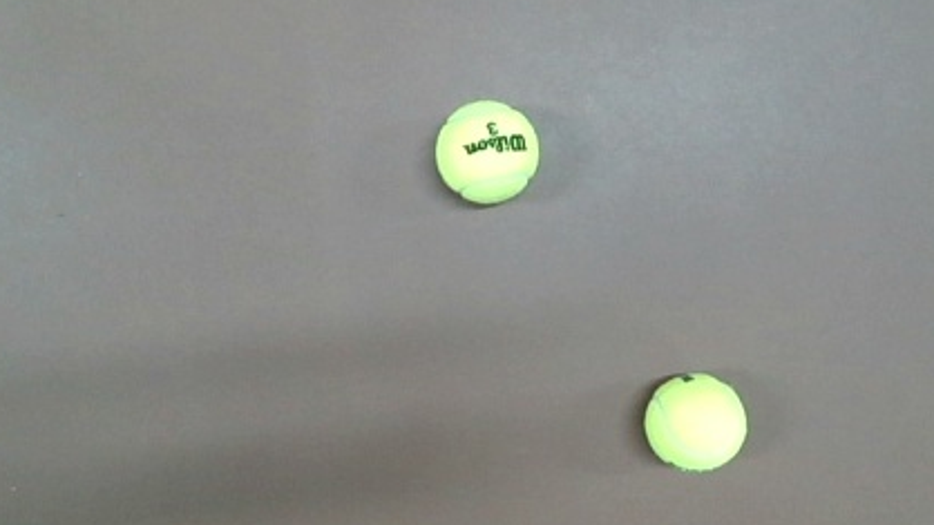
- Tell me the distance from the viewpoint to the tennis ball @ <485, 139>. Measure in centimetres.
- It's roughly 55.4 cm from the lens.
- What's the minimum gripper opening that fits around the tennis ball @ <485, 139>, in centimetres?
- roughly 6.5 cm
